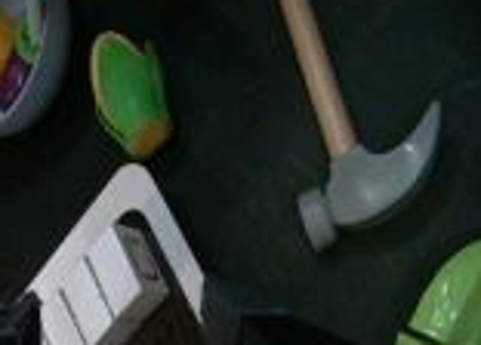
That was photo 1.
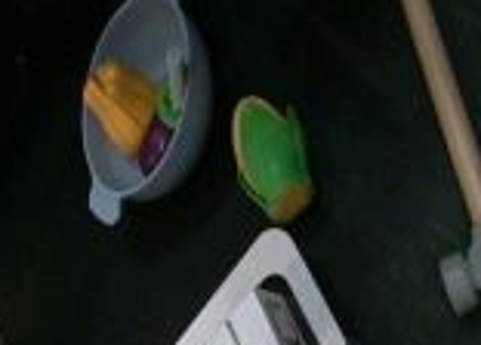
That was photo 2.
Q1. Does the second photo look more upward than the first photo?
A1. Yes.

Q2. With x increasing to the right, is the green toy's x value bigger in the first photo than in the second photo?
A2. No.

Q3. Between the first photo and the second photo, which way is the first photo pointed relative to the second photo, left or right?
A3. Right.

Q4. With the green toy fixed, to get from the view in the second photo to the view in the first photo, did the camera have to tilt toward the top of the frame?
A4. No.

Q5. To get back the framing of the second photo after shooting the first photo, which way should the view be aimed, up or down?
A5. Up.

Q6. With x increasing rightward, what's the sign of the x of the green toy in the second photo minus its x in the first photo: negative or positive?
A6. Positive.

